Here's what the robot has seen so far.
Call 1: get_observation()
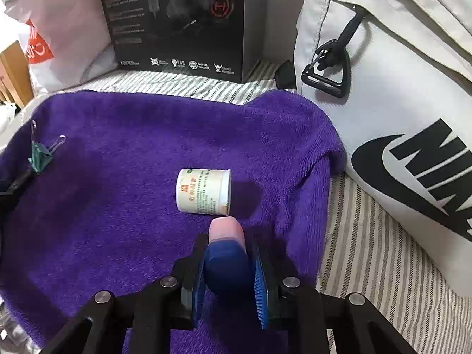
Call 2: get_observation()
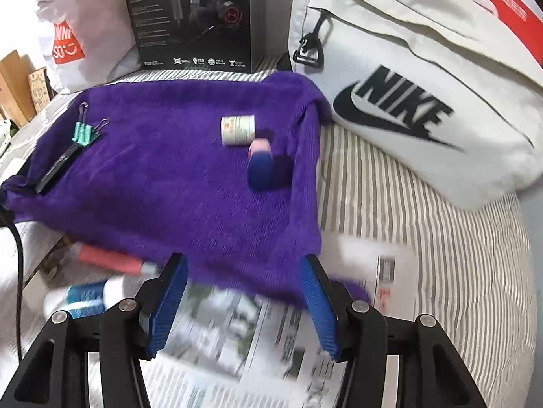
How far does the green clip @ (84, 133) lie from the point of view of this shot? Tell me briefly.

About 256 mm from the camera.

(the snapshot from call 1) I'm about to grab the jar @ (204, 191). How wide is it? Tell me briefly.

It measures about 33 mm.

